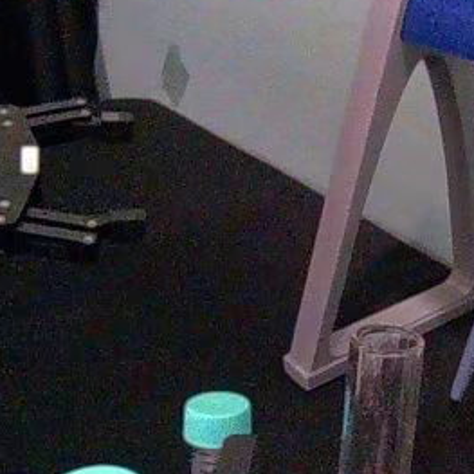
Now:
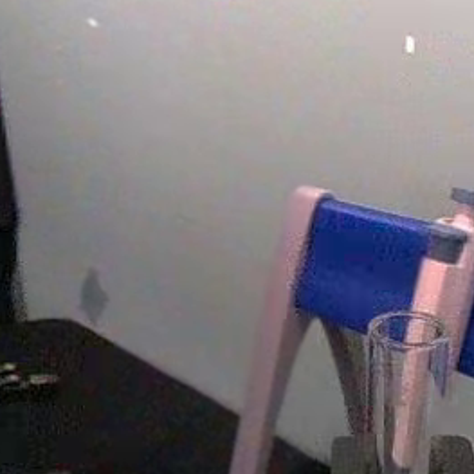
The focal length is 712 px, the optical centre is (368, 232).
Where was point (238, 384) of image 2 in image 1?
[325, 165]
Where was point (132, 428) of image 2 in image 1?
[214, 202]
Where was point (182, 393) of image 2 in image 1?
[266, 174]
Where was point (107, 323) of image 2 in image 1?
[188, 103]
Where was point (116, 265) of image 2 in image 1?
[198, 38]
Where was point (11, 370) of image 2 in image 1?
[82, 105]
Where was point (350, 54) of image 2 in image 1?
out of view
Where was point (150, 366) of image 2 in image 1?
[233, 147]
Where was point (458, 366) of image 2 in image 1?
out of view
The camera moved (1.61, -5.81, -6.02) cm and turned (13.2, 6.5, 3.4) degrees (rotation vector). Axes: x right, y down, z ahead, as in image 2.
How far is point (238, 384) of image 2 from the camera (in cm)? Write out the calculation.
Match in image 1: (325, 165)
Lens distortion: small
Corrected for the turn = (325, 165) rotated by (-13.2, -6.5, -3.4) degrees = (243, 335)
Parallax in y = 335 - 384 = -49 px
Pixels from centre = 335 - 232 = 103 px
Depth = (focal length * move down - pixels from centre * move ahead) / parallax = (712 * (-5.81) - 103 * (-6.02)) / (-49) = (-4136.72 - (-620.06)) / (-49) = -3516.66 / (-49) = 71.8 cm
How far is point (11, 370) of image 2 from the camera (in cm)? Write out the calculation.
Match in image 1: (82, 105)
Lens distortion: small
Corrected for the turn = (82, 105) rotated by (-13.2, -6.5, -3.4) degrees = (-15, 288)
Parallax in y = 288 - 370 = -82 px
Pixels from centre = 288 - 232 = 56 px
Depth = (focal length * move down - pixels from centre * move ahead) / parallax = (712 * (-5.81) - 56 * (-6.02)) / (-82) = (-4136.72 - (-337.12)) / (-82) = -3799.6 / (-82) = 46.3 cm
